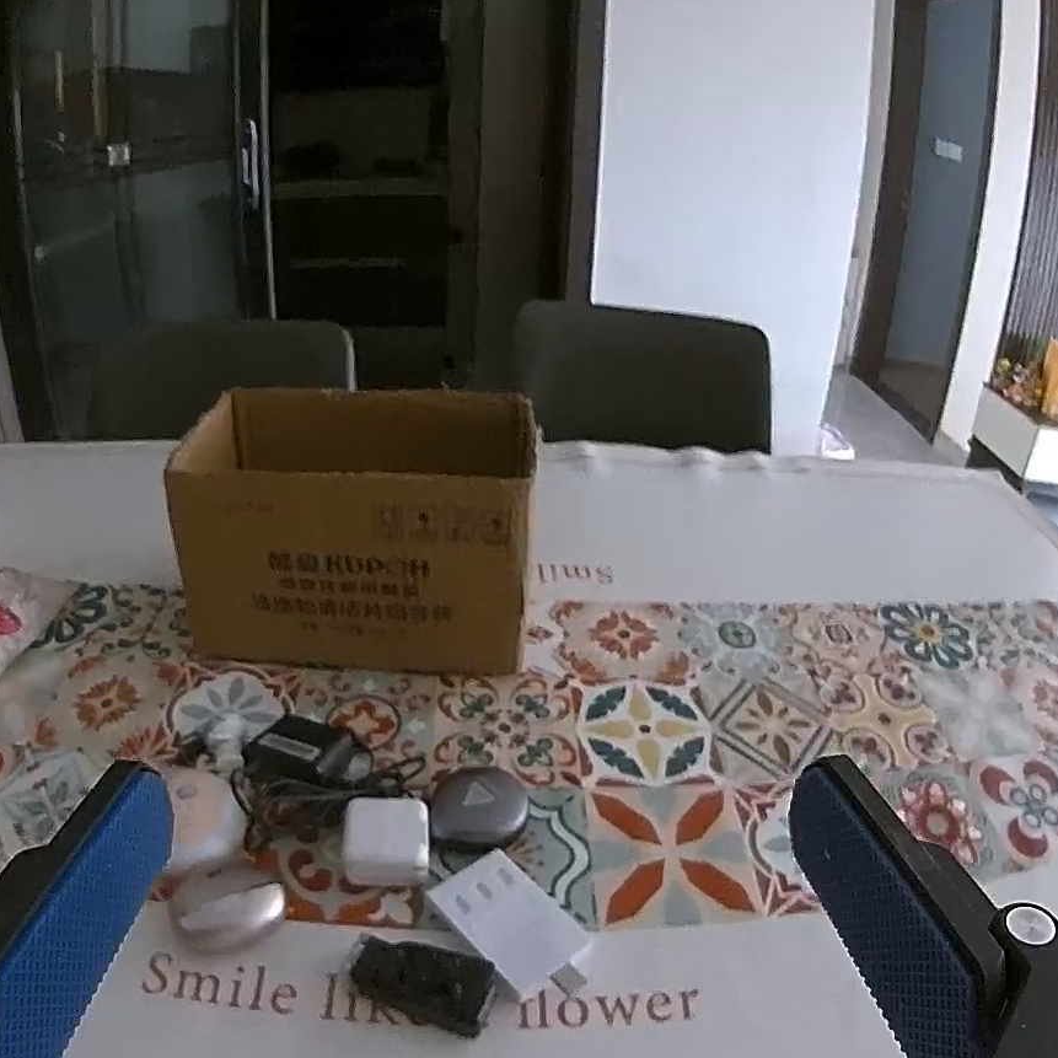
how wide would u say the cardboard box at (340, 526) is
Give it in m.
0.226 metres
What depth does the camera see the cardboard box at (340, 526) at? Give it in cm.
45.4 centimetres
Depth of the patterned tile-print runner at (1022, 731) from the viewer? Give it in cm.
45.9 centimetres
